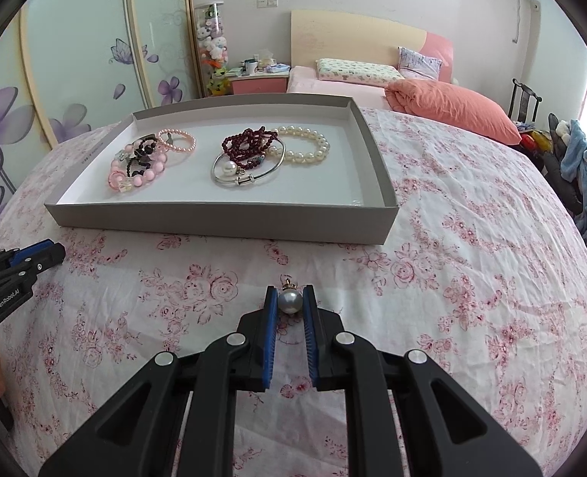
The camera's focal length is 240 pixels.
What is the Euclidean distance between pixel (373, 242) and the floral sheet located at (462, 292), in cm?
7.4 centimetres.
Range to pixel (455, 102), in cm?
75.9 centimetres.
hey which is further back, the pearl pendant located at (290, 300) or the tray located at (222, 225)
The tray.
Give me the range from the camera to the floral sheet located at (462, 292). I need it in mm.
127 millimetres.
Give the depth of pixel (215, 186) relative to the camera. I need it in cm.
19.0 centimetres.
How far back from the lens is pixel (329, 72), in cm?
133.3 centimetres.
